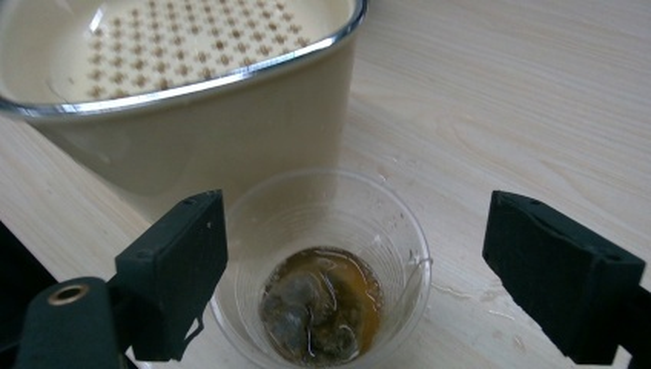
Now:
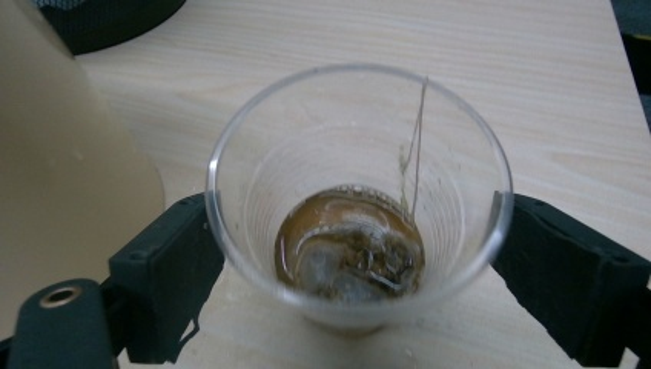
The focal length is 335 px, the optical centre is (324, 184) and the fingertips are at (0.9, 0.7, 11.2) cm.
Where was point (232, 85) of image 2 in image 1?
[395, 96]
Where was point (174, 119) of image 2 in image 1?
[348, 113]
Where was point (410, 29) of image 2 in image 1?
[557, 83]
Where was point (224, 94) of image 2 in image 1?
[389, 103]
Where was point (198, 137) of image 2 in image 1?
[365, 132]
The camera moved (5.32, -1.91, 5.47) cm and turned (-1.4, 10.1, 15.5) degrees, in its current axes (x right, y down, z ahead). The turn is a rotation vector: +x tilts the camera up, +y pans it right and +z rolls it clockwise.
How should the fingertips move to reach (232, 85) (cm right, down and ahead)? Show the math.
Same point in image 1: (395, 96)
Lens distortion: small
Corrected for the turn = (395, 96) rotated by (1.4, -10.1, -15.5) degrees = (309, 81)
Parallax in x = 309 - 232 = 77 px
Pixels from centre = 309 - 324 = -15 px
Depth = (focal length · move right - pixels from centre · move ahead) / parallax = (335 · 5.32 - (-15) · 5.47) / 77 = (1782.2 - (-82.05)) / 77 = 1864.25 / 77 = 24.2 cm
Right of the camera = (x - centre x) · depth / focal length = (232 - 324) · 24.2 / 335 = -6.6 cm
Down from the camera = (y - centre y) · depth / focal length = (85 - 184) · 24.2 / 335 = -7.2 cm
Offset = (right, down, depth) - fingertips = (-6.6, -7.2, 24.2) - (0.9, 0.7, 11.2) = (-7.5, -7.9, 13.0) cm
Between the fingers? no
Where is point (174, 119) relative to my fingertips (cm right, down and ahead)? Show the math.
Same point in image 1: (348, 113)
Lens distortion: small
Corrected for the turn = (348, 113) rotated by (1.4, -10.1, -15.5) degrees = (268, 108)
Parallax in x = 268 - 174 = 94 px
Pixels from centre = 268 - 324 = -56 px
Depth = (focal length · move right - pixels from centre · move ahead) / parallax = (335 · 5.32 - (-56) · 5.47) / 94 = (1782.2 - (-306.32)) / 94 = 2088.52 / 94 = 22.2 cm
Right of the camera ≈ -10.1 cm
Down from the camera ≈ -4.3 cm
Offset = (right, down, depth) - fingertips = (-10.1, -4.3, 22.2) - (0.9, 0.7, 11.2) = (-11.0, -5.0, 11.0) cm
Between the fingers? no
